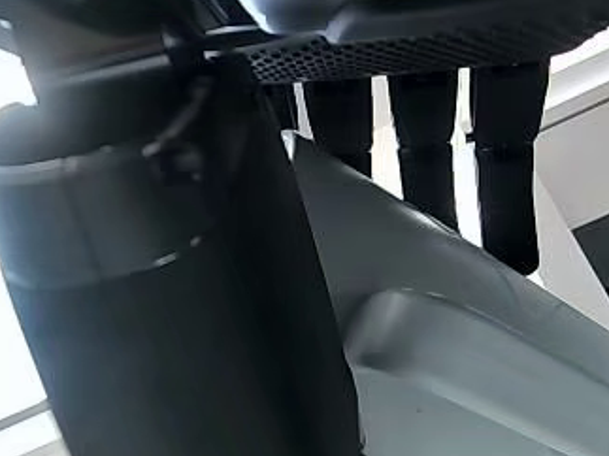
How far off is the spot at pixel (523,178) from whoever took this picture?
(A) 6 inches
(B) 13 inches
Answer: (A)
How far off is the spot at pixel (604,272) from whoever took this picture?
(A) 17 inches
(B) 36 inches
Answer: (A)
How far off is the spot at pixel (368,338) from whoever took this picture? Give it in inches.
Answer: 3 inches
